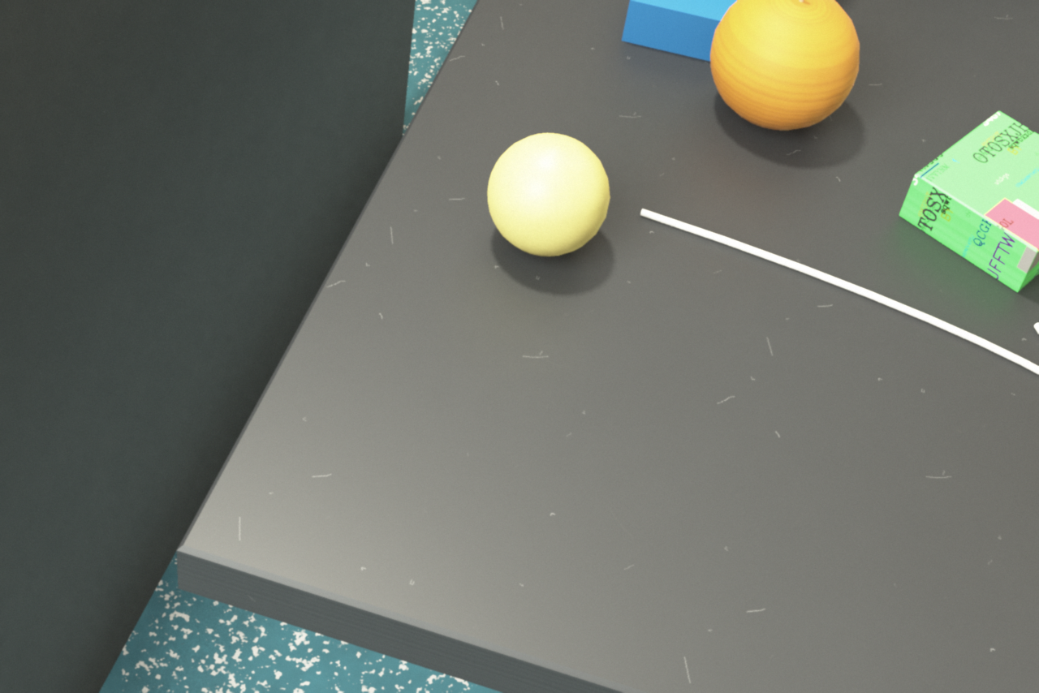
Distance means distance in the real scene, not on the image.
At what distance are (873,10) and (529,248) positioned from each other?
1.041 feet

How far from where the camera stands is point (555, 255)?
2.535 ft

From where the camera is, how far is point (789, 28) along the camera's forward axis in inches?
32.44

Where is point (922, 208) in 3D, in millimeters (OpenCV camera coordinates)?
(200, -68, 826)

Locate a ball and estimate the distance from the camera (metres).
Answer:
[548,195], 0.745 metres

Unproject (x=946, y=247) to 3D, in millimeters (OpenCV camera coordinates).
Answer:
(212, -49, 827)

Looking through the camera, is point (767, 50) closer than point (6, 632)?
Yes

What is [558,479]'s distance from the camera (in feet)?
2.281

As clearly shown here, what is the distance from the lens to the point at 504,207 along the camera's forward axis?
75.5 centimetres

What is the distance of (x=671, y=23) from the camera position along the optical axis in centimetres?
89.7

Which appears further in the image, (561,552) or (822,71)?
(822,71)

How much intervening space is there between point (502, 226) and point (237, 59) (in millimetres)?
571

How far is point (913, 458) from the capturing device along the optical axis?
0.728 m

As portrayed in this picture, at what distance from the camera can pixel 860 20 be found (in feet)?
3.127

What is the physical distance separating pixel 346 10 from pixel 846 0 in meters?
0.676

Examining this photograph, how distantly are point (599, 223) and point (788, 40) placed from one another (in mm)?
146

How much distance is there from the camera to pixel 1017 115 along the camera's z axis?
2.985ft
